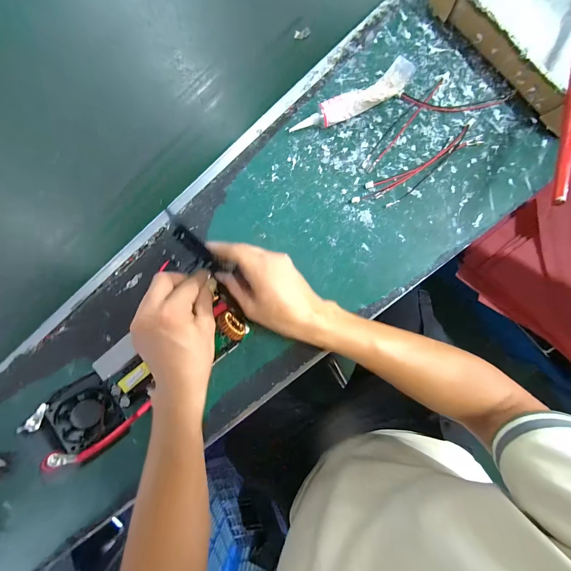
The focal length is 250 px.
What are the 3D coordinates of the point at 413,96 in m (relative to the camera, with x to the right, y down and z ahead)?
(0.154, -0.228, 0.301)

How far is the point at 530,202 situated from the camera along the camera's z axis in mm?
730

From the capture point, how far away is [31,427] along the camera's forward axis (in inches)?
11.44

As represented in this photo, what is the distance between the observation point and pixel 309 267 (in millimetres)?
320

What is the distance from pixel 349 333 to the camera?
269 millimetres

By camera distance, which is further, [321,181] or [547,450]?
[321,181]

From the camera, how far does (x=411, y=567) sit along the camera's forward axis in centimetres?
20.1

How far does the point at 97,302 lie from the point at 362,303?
374 millimetres

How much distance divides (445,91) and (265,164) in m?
0.228

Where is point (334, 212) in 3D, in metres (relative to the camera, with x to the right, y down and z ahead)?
(0.062, -0.092, 0.316)

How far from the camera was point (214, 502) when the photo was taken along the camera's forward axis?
1.125 m

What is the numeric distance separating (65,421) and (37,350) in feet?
0.504

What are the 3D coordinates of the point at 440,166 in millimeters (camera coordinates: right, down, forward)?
(185, -142, 298)

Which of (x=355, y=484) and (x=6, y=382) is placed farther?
(x=6, y=382)

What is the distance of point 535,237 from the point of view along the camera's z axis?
715 millimetres

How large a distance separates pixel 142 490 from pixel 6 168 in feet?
3.535

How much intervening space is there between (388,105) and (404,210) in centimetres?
12.8

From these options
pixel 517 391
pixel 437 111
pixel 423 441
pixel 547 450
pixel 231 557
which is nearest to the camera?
pixel 547 450

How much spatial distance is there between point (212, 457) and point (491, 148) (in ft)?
4.702

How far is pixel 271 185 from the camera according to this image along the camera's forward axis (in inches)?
12.71

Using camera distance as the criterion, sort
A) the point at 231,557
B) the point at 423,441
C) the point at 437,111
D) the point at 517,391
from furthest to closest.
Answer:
the point at 231,557
the point at 423,441
the point at 437,111
the point at 517,391

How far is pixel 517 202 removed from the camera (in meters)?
0.293

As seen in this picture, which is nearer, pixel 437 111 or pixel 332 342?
pixel 332 342
